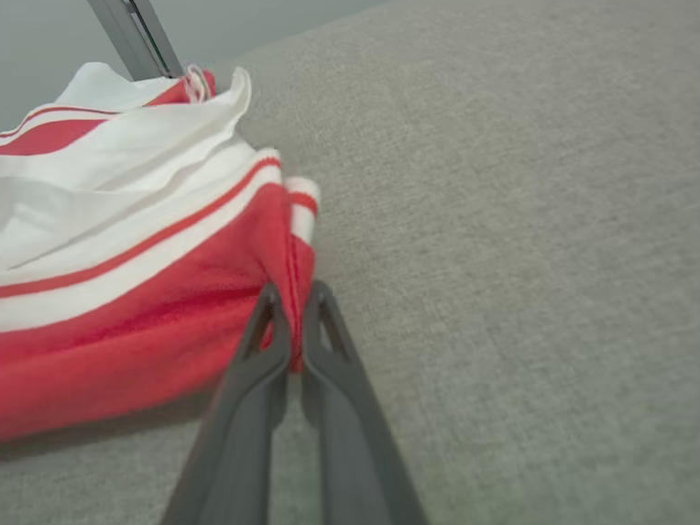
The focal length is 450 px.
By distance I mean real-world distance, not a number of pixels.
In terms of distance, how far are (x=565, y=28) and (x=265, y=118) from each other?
14.7 centimetres

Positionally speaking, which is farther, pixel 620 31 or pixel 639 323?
pixel 620 31

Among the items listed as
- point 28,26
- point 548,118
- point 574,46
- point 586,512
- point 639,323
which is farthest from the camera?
point 28,26

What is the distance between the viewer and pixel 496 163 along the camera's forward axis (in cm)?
16.2

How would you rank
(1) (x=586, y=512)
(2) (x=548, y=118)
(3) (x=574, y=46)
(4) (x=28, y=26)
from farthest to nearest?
(4) (x=28, y=26), (3) (x=574, y=46), (2) (x=548, y=118), (1) (x=586, y=512)

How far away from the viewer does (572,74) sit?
7.48 inches

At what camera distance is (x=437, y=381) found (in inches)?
4.51

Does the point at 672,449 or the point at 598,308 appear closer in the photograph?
the point at 672,449

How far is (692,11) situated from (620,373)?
193 millimetres

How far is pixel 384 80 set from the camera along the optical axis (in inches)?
8.56

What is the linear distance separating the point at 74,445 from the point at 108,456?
0.01 meters

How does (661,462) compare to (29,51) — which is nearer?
(661,462)

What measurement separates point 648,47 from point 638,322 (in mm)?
141

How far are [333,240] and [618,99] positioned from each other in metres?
0.12

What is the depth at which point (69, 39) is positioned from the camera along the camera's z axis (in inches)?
20.29

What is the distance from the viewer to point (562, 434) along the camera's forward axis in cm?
10.3

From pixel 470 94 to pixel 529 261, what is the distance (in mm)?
93

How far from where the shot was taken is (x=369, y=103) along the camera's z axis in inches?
8.04

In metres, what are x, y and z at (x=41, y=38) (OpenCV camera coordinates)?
(-0.378, -0.278, 0.506)

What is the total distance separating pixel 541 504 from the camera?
0.10 meters

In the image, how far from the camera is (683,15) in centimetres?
20.9

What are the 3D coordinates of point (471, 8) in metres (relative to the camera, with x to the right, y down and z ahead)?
(0.067, -0.141, 0.256)

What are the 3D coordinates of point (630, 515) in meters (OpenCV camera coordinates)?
(0.056, 0.051, 0.092)
